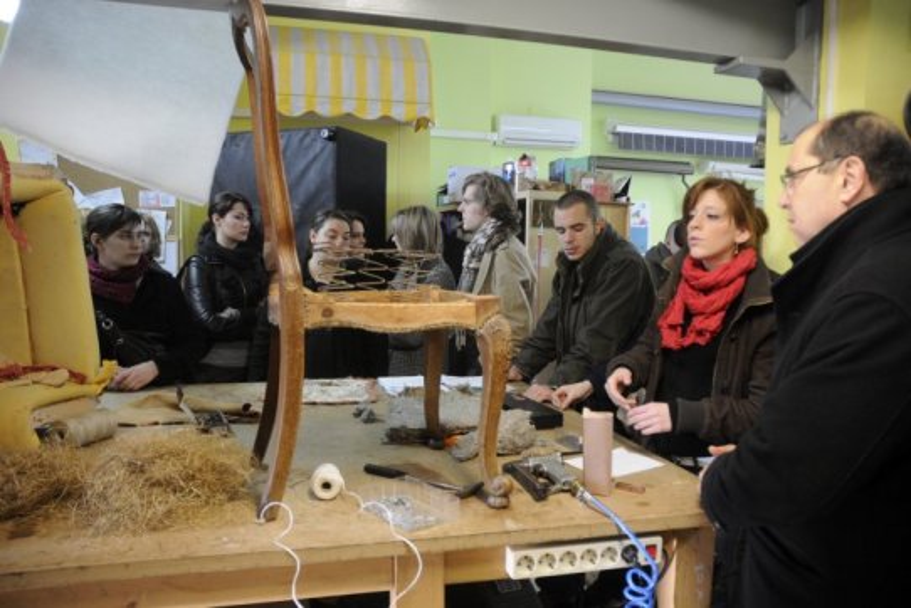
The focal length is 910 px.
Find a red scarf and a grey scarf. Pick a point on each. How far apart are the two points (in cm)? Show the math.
Red scarf: pixel (703, 299), depth ≈ 232.2 cm
Grey scarf: pixel (479, 249), depth ≈ 370.0 cm
Difference across the image ≈ 57.3 cm
Depth difference = 370.0 − 232.2 = 137.8 cm
Distance = √(difference across the image² + depth difference²) = √(57.3² + 137.8²) = 149.2 cm
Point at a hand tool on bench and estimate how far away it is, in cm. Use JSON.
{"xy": [422, 481], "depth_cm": 192.0}
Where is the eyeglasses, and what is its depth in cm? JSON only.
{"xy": [794, 175], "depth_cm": 189.0}
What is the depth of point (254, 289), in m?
3.612
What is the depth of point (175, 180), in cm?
217.5
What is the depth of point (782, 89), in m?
2.918
